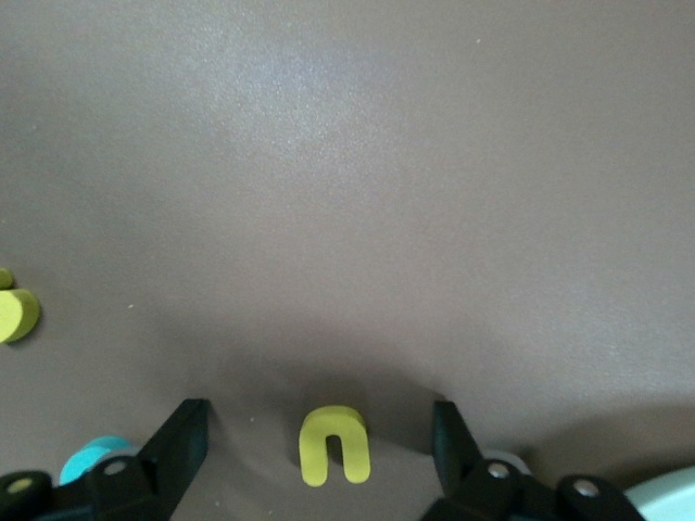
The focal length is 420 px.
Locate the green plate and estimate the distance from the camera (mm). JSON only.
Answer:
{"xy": [664, 498], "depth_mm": 119}

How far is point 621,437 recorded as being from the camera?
0.147 meters

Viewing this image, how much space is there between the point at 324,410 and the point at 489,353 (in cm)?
6.1

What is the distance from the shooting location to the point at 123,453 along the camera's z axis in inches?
5.24

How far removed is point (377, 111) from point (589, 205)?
0.081 metres

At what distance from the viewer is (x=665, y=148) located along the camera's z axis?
145 millimetres

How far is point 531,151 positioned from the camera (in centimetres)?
14.5

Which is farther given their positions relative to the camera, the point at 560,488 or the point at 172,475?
the point at 172,475

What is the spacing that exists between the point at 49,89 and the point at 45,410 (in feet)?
0.371

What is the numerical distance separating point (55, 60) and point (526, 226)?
6.82 inches

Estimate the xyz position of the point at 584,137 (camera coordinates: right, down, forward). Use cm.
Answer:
(8.2, -4.4, 14.5)

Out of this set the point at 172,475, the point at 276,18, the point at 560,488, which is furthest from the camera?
the point at 276,18

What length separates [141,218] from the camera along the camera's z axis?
146 millimetres

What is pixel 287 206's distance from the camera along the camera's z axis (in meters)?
0.146

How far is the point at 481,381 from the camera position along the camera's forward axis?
0.483 feet

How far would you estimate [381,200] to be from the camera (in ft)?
0.478

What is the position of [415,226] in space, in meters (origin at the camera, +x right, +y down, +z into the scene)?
(0.023, -0.012, 0.146)

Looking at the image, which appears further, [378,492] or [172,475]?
[378,492]
